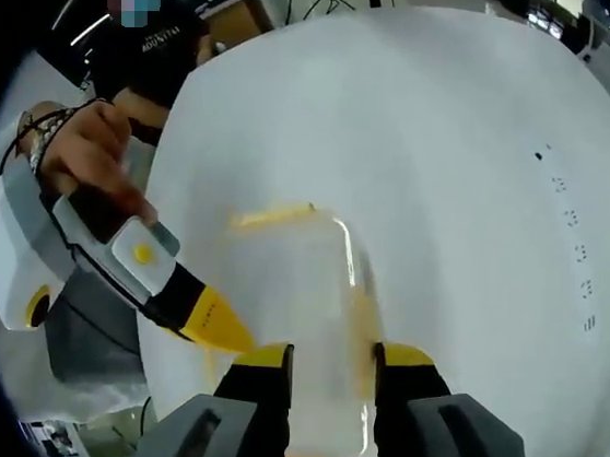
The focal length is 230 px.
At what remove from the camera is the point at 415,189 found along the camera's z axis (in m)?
0.20

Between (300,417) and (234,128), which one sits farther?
(234,128)

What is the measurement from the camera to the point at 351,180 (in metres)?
0.22

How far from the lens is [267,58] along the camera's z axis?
0.36m

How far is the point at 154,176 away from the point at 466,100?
497 mm

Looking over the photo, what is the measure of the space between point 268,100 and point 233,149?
0.306 feet

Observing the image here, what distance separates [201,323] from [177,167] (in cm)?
31.6

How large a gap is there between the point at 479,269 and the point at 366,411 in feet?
0.53

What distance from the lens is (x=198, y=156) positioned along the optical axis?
313 millimetres

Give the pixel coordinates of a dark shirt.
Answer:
[154,48]

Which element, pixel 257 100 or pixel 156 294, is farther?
pixel 257 100

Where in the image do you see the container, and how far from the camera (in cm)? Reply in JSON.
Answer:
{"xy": [296, 305], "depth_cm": 20.2}

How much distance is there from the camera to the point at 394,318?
172mm

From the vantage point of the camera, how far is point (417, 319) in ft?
0.54

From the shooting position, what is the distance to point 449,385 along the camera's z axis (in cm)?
13.6

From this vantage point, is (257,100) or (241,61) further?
(241,61)

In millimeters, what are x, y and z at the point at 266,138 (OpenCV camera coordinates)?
(-51, -114, 276)

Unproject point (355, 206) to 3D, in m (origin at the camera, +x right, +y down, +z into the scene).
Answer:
(0.047, -0.021, 0.212)

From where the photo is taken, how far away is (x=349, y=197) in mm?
216
